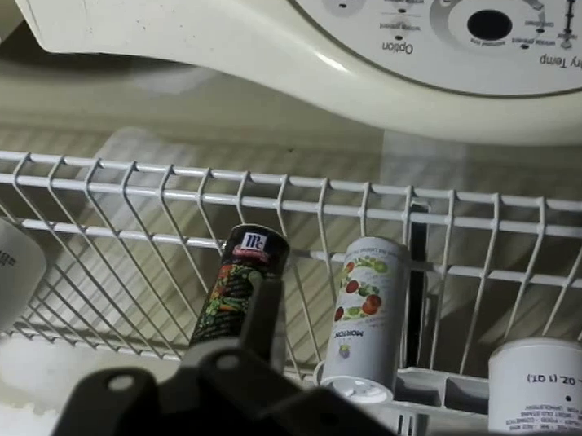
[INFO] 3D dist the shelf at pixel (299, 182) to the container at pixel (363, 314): 4 inches
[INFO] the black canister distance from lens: 14 inches
